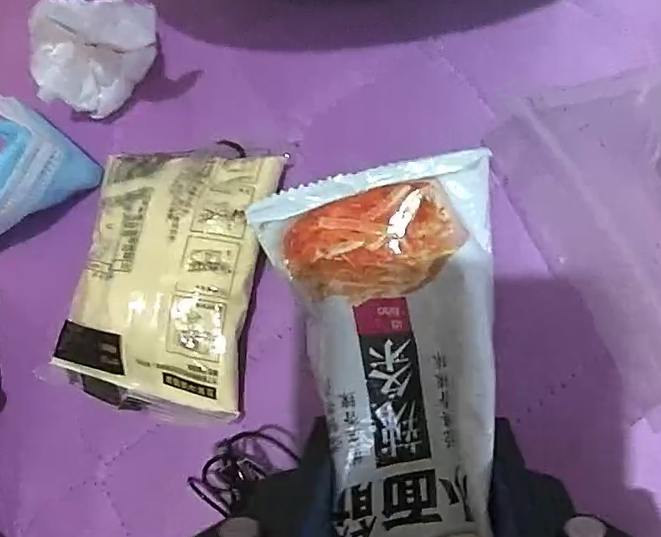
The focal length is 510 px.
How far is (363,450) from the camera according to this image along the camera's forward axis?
105 millimetres

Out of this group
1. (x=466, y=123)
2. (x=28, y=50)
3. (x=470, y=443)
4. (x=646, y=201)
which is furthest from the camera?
(x=28, y=50)

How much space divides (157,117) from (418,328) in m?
0.144

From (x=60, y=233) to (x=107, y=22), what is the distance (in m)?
0.087

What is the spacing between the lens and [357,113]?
0.168 m

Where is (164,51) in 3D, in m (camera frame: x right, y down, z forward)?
(-0.077, -0.097, 0.209)

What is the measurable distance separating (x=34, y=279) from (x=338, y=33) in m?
0.155

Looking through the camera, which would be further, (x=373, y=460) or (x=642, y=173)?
(x=642, y=173)

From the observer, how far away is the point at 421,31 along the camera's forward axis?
0.569ft

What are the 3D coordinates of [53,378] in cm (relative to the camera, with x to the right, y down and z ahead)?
(-10.6, 3.9, 17.1)

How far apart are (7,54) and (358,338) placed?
0.294 meters

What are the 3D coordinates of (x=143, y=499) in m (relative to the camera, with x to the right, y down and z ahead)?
(-0.063, 0.072, 0.146)

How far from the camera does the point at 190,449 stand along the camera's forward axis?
14.7 centimetres

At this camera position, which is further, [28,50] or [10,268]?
[28,50]

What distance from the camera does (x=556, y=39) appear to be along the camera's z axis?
0.157 metres

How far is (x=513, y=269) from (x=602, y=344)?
32 mm

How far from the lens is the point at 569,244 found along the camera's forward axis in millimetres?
132

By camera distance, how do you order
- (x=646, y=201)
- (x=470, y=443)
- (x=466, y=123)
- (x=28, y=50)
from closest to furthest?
(x=470, y=443) < (x=646, y=201) < (x=466, y=123) < (x=28, y=50)

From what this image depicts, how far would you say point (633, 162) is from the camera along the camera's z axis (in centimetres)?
13.3

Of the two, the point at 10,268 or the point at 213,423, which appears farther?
the point at 10,268

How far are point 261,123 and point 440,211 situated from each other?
8.5 cm

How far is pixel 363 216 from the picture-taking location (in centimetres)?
12.6

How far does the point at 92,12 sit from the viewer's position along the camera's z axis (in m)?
0.143
